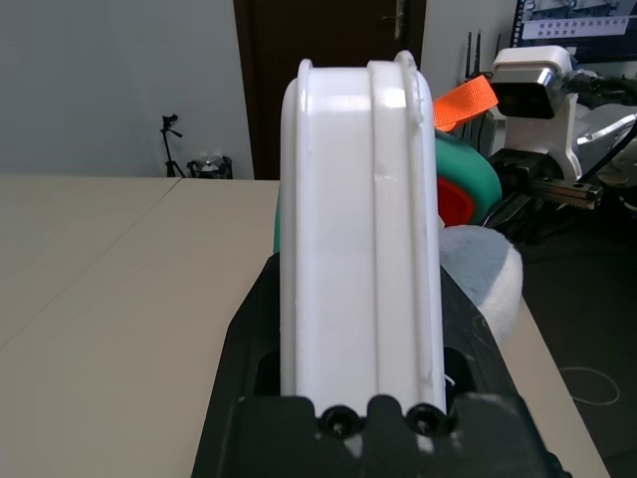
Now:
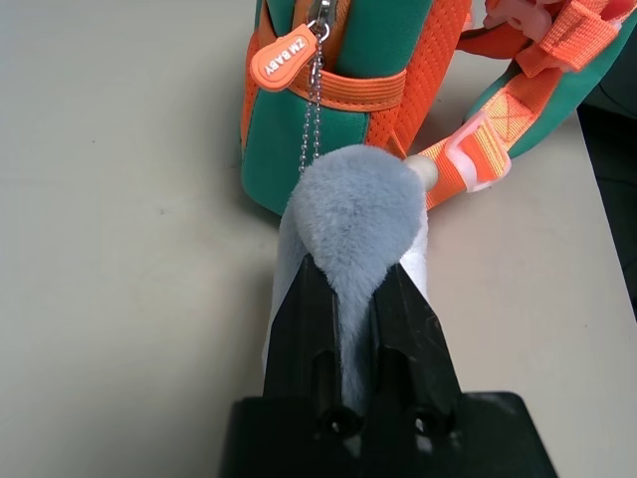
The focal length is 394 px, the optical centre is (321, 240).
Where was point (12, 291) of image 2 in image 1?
out of view
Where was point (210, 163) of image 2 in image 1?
hidden
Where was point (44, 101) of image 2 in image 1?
[125, 410]
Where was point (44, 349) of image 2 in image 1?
out of view
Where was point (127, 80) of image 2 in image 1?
[176, 368]
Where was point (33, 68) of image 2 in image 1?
[110, 382]
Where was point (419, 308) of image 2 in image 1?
on the gripper
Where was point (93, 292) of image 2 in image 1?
out of view
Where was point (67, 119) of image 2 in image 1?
[146, 422]
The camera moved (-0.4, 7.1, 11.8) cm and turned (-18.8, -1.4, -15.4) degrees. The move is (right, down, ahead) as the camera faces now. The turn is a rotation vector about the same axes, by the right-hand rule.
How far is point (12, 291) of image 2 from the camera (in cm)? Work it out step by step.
Same point in image 1: out of view, so can't triangulate
Depth by eye: about 16.1 cm
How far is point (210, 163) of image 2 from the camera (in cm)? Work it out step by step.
Same point in image 1: hidden, so can't triangulate
Depth by eye: about 23.6 cm
